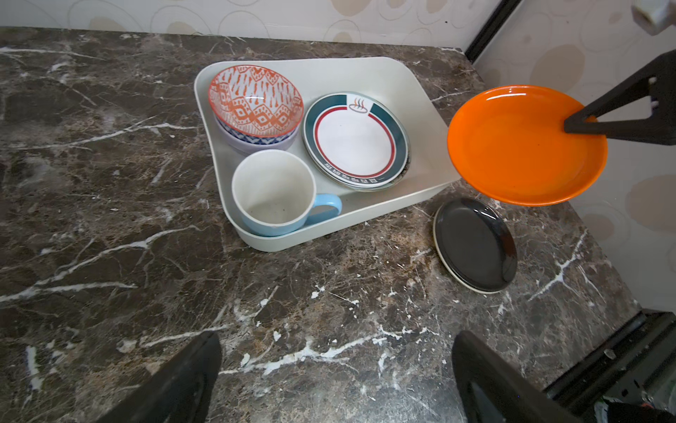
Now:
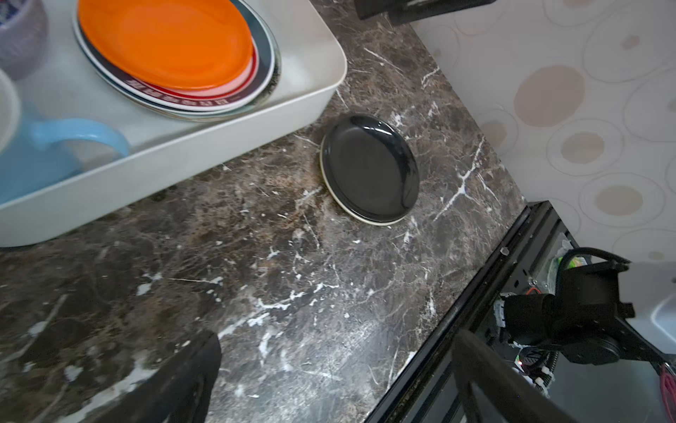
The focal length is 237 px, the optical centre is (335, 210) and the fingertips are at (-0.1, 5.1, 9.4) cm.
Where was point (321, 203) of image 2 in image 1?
[429, 262]
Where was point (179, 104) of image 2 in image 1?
[349, 180]
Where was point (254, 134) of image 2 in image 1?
[392, 206]
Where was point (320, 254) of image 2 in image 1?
[426, 304]
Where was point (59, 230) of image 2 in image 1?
[285, 247]
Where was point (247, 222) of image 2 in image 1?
[377, 265]
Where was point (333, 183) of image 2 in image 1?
[442, 249]
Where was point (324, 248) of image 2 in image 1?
[429, 299]
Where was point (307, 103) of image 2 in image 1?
[432, 190]
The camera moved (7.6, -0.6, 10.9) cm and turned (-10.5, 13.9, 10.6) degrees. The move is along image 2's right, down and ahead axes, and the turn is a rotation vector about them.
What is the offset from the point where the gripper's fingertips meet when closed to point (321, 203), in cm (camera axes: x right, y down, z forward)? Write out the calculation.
In image 1: (429, 262)
Lens distortion: small
With the camera's turn undone = (429, 262) rotated by (10.5, -13.9, -10.6) degrees = (370, 204)
Shift in x = 370 - 321 = 49 px
Pixels from centre = 370 - 335 = 35 px
Depth = (focal length * move right - pixels from centre * move ahead) / shift = (237 * 7.6 - 35 * 10.9) / 49 = (1801.2 - 381.5) / 49 = 1419.7 / 49 = 29.0 cm
Right of the camera = (x - centre x) * depth / focal length = (321 - 335) * 29.0 / 237 = -1.7 cm
Down from the camera = (y - centre y) * depth / focal length = (203 - 210) * 29.0 / 237 = -0.9 cm
From the fingertips = (right, down, depth) - fingertips = (-1.7, -0.9, 29.0) - (-0.1, 5.1, 9.4) = (-1.6, -6.0, 19.6) cm
Would the fingertips close on that exact spot? no
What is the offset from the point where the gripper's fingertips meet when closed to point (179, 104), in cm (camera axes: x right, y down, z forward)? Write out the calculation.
In image 1: (349, 180)
Lens distortion: small
With the camera's turn undone = (349, 180) rotated by (10.5, -13.9, -10.6) degrees = (280, 137)
Shift in x = 280 - 179 = 101 px
Pixels from centre = 280 - 335 = -55 px
Depth = (focal length * move right - pixels from centre * move ahead) / shift = (237 * 7.6 - (-55) * 10.9) / 101 = (1801.2 - (-599.5)) / 101 = 2400.7 / 101 = 23.8 cm
Right of the camera ~ -15.7 cm
Down from the camera ~ -10.0 cm
From the fingertips = (right, down, depth) - fingertips = (-15.7, -10.0, 23.8) - (-0.1, 5.1, 9.4) = (-15.6, -15.1, 14.4) cm
Would the fingertips close on that exact spot? no
